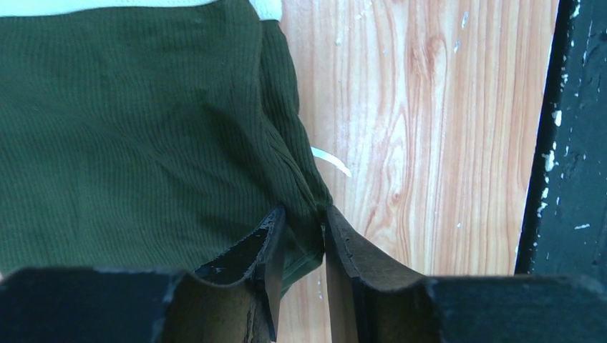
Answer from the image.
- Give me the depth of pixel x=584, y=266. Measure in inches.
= 7.4
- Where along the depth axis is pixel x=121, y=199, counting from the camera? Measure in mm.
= 139
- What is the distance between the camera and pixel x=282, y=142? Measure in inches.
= 5.3
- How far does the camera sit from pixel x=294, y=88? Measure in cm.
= 13.2
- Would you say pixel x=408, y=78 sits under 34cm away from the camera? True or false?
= True.
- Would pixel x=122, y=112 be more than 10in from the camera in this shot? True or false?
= False.
